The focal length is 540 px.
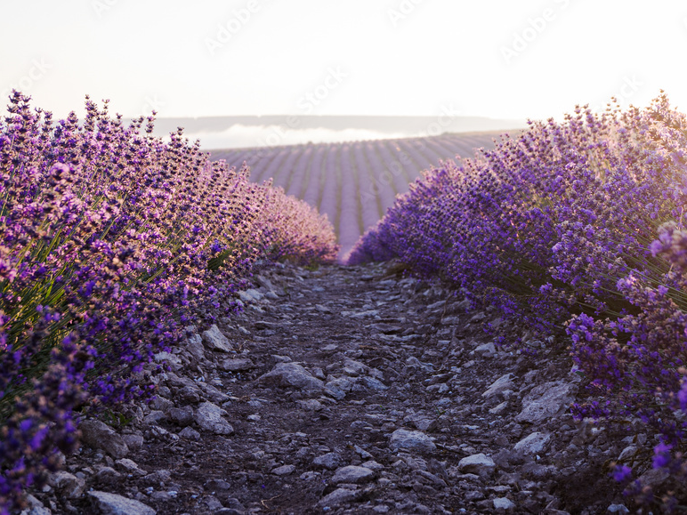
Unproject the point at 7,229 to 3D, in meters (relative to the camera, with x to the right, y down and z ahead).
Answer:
(-1.39, -0.12, 2.24)

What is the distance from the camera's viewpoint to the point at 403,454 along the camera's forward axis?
9.05ft

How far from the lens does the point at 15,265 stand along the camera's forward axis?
7.20 feet

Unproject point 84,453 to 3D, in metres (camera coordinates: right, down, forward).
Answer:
(-1.18, 0.90, 2.47)

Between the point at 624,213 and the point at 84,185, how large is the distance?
130 inches

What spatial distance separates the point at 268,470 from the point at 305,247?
9.46m

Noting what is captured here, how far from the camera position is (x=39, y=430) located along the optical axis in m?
1.41

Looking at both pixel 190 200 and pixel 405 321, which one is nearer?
pixel 190 200

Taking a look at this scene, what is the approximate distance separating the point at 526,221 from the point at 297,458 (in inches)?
100

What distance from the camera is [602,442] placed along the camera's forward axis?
2.56m

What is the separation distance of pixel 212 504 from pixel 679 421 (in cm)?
201

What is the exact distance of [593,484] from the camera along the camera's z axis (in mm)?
2290

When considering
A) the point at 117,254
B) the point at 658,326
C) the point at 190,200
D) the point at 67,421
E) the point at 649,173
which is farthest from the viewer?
the point at 190,200

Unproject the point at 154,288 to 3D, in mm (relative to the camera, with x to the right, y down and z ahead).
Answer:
(-1075, 177, 3064)

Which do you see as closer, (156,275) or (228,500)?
(228,500)

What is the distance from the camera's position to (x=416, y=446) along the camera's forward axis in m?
2.87

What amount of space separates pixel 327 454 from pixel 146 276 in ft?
5.48

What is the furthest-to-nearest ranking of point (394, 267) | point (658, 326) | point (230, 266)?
point (394, 267) → point (230, 266) → point (658, 326)

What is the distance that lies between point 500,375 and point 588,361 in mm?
1772

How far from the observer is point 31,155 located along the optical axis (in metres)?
3.26

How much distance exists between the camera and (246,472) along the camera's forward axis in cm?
260

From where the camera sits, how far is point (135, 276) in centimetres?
298

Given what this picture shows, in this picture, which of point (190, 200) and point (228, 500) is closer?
point (228, 500)
